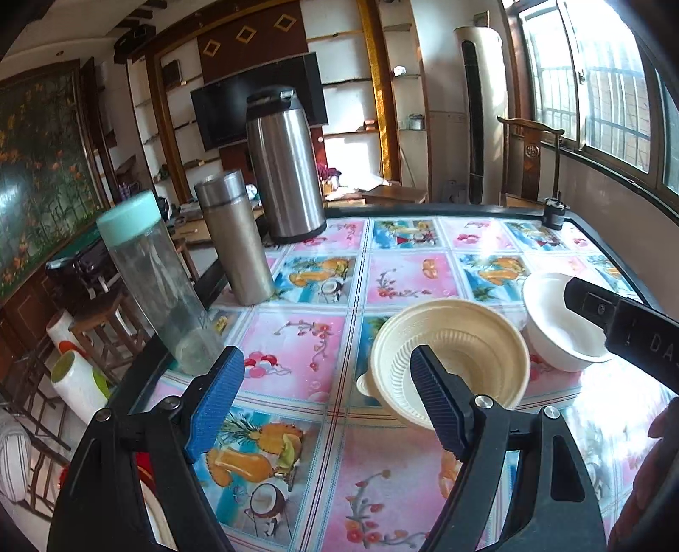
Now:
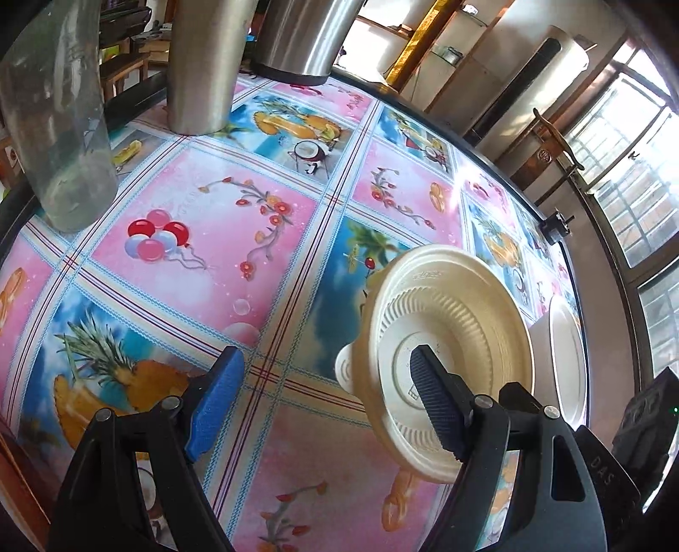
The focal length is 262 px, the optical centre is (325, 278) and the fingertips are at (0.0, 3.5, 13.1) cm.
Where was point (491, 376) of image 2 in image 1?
[501, 368]
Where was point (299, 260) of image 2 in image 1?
[342, 351]
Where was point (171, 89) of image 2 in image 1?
[231, 278]
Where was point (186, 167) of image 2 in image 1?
[261, 324]
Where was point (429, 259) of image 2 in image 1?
[410, 314]
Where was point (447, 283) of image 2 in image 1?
[436, 323]
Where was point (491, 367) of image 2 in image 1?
[500, 365]
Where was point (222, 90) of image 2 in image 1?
[261, 267]
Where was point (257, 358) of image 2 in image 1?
[330, 406]
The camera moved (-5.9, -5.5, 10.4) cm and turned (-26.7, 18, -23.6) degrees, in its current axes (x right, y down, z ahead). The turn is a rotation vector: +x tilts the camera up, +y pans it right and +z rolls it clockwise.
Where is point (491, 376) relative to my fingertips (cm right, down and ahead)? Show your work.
Match in image 1: (501, 368)
Lens distortion: too large to triangulate
Depth by eye ≈ 16.2 cm
Right of the camera ≈ 12.7 cm
Down from the camera ≈ 7.6 cm
From the fingertips = (right, down, depth) - fingertips = (12.7, 7.6, 16.2) - (0.0, 3.5, 13.1) = (12.7, 4.1, 3.1) cm
Would the fingertips close on that exact spot? no
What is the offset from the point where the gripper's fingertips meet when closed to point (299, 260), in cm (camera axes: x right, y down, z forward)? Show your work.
Match in image 1: (342, 351)
Lens distortion: too large to triangulate
Depth by eye ≈ 17.2 cm
Right of the camera = (x - centre x) * depth / focal length = (299 - 325) * 17.2 / 262 = -1.7 cm
Down from the camera = (y - centre y) * depth / focal length = (260 - 278) * 17.2 / 262 = -1.2 cm
From the fingertips = (right, down, depth) - fingertips = (-1.7, -1.2, 17.2) - (0.0, 3.5, 13.1) = (-1.7, -4.7, 4.1) cm
Would the fingertips close on that exact spot? no
